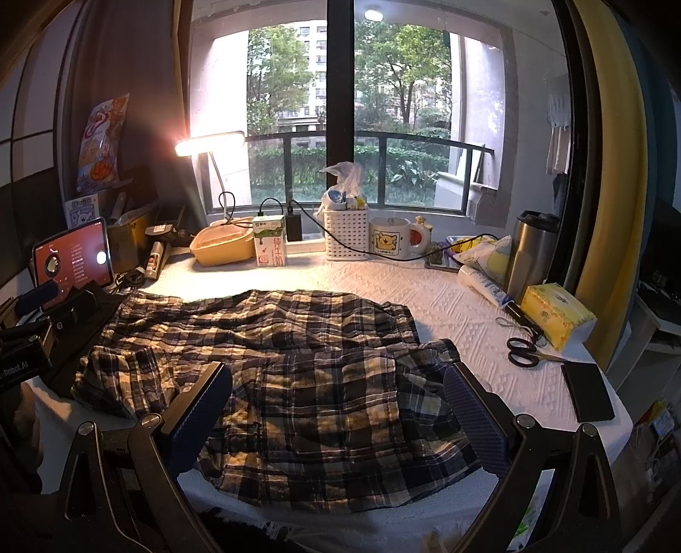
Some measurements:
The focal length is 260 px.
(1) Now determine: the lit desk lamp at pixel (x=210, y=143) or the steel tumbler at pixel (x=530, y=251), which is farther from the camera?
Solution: The lit desk lamp.
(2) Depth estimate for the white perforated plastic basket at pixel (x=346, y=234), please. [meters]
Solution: 0.538m.
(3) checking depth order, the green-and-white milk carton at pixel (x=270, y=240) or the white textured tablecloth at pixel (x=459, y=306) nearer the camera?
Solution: The white textured tablecloth.
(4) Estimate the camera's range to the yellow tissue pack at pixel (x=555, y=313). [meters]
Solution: 0.288m.
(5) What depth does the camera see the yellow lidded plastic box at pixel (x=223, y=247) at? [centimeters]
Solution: 51.7cm.
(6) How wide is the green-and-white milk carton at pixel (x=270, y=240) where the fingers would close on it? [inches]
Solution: 2.7in.
